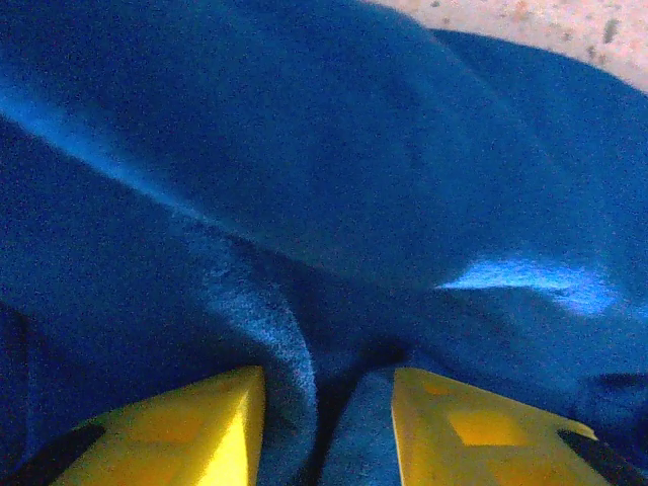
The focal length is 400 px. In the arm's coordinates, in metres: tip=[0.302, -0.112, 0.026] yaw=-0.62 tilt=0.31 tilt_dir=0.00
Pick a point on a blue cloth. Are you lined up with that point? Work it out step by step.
Blue cloth: at (325, 192)
Where the gripper would land: (322, 370)
Error right in the picture ≈ 0.000 m
Error up in the picture ≈ 0.046 m
Picture right, in the arm's axes = (cos(yaw), sin(yaw)) = (cos(-0.62), sin(-0.62)) = (0.814, -0.581)
Picture up, in the arm's axes = (-sin(yaw), cos(yaw)) = (0.581, 0.814)
Move = error right × picture right + error up × picture up = 0.000 × (0.814, -0.581) + 0.046 × (0.581, 0.814) = (0.027, 0.037) m
New position = tip + move = (0.302, -0.112) + (0.027, 0.037) = (0.329, -0.075) m
Length of the move = √(0.027² + 0.037²) = 0.046 m
Lined up (within 0.02 m)? 0.046 ≥ 0.02, so no
